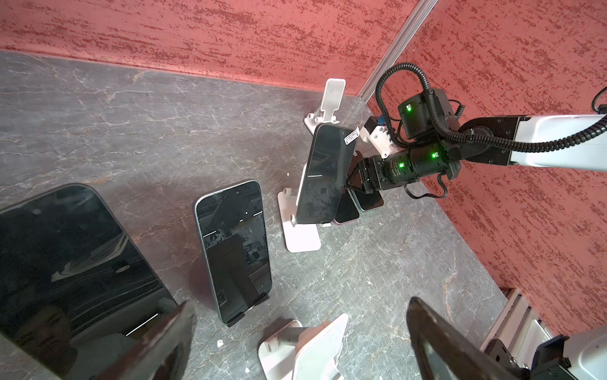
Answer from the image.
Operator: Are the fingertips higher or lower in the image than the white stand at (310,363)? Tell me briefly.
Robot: In the image, the fingertips appear higher than the white stand at (310,363).
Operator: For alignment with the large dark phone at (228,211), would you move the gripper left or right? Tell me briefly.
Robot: Left!
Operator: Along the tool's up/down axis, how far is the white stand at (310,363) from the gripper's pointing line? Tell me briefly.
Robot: Approximately 13.5 cm down.
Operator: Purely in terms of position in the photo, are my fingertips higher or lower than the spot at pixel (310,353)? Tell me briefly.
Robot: In the photo, the fingertips appear higher than the spot at pixel (310,353).
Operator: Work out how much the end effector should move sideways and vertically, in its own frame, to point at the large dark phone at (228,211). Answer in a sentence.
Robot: It's 7.2 cm left and 2.7 cm down in the gripper's frame.
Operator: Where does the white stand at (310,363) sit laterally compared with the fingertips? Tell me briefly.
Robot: Roughly 0.9 cm right.
